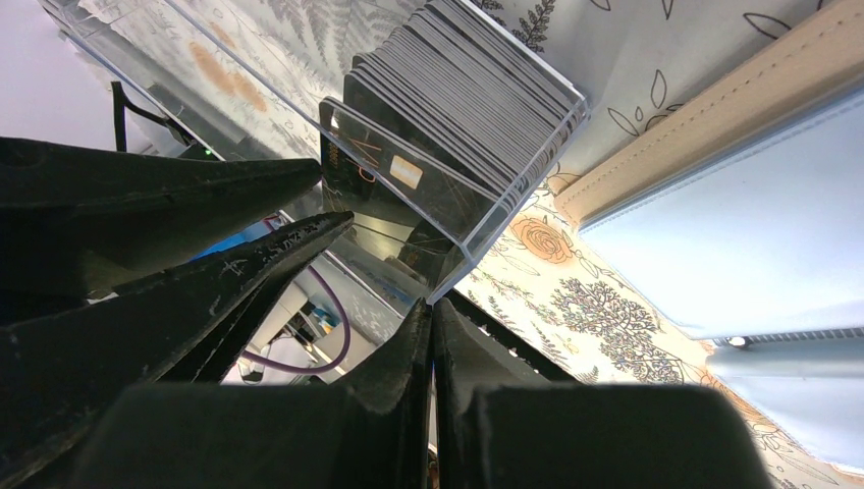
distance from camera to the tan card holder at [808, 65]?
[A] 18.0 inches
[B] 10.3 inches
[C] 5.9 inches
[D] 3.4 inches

[D]

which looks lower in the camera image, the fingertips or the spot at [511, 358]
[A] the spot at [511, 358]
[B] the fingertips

[A]

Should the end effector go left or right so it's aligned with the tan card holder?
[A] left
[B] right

[B]

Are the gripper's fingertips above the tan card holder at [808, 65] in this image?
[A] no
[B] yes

[A]

